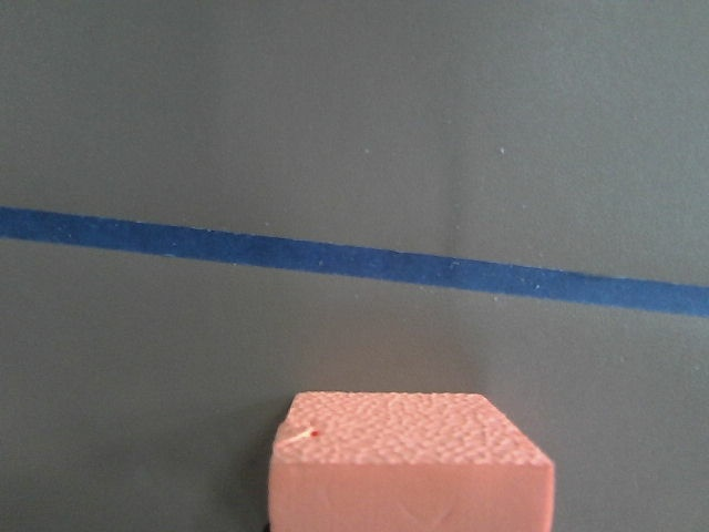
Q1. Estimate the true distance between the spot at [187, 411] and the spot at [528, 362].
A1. Roughly 10.3 cm

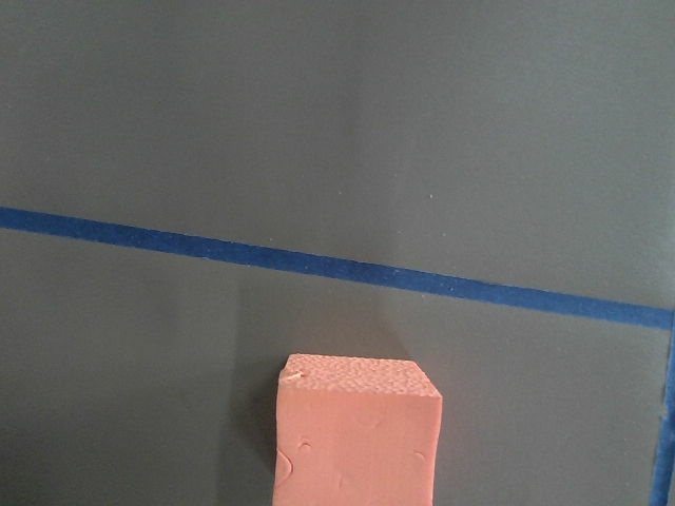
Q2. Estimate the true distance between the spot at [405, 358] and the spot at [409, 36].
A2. Roughly 14.3 cm

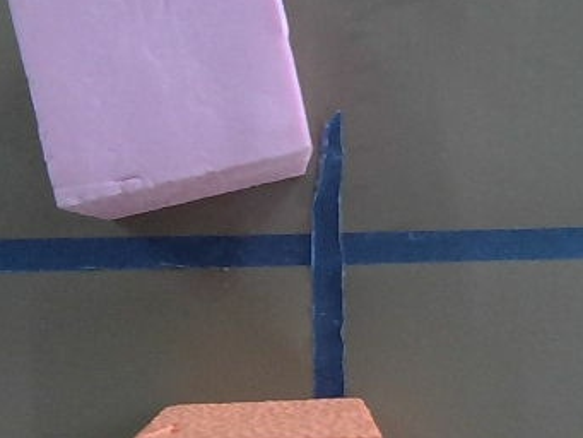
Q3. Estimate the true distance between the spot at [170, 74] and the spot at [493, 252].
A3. Roughly 10.3 cm

